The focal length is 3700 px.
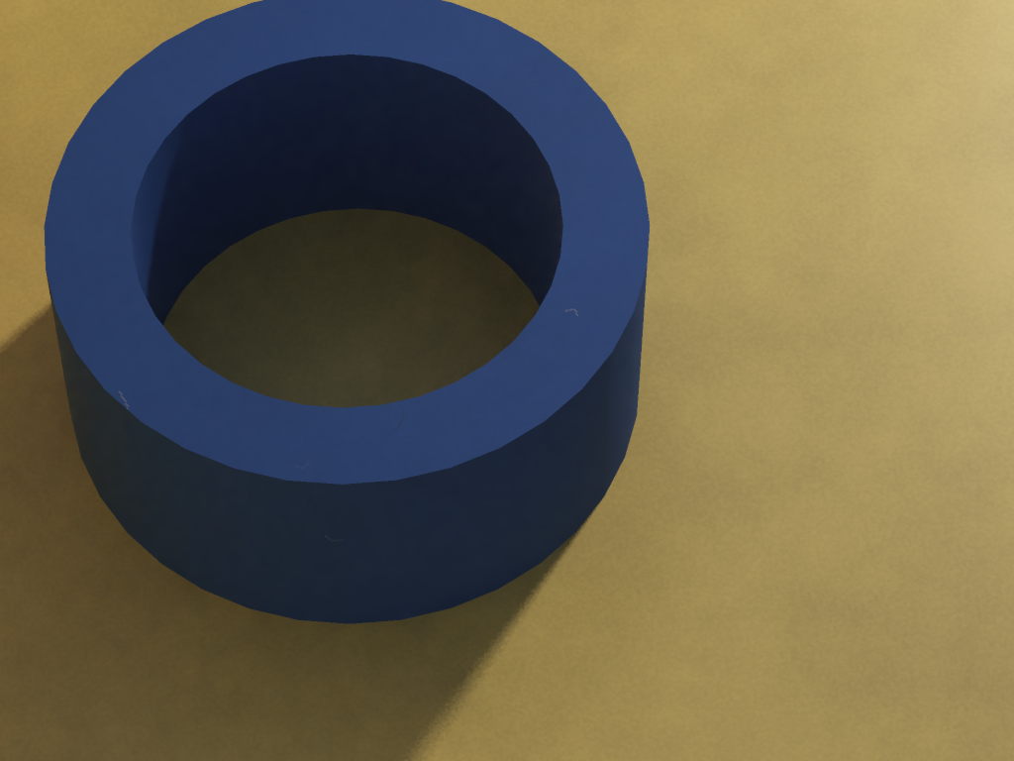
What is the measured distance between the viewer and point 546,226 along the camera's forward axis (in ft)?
2.215

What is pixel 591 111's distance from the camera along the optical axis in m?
0.665

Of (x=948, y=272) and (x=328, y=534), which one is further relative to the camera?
(x=948, y=272)

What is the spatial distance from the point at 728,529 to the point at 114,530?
0.112 meters

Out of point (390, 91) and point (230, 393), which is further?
point (390, 91)

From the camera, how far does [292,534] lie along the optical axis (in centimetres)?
63.7

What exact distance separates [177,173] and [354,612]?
8.7cm

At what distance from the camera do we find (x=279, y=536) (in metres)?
0.639

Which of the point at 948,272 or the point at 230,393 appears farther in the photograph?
the point at 948,272

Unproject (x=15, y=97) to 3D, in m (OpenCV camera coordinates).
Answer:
(-0.096, -0.055, 0.726)

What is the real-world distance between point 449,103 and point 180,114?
50 mm

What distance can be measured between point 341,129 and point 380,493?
0.093 m

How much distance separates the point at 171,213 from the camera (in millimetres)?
679

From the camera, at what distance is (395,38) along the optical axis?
674mm

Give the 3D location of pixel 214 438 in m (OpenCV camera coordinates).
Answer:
(-0.050, 0.010, 0.627)

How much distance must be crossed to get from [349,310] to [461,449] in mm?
80

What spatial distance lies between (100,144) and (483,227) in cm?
8.1

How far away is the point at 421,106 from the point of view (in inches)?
26.82

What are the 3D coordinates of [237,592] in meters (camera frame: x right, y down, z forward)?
(-0.048, 0.038, 0.661)

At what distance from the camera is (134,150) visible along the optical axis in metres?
0.660

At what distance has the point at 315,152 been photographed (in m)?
0.695
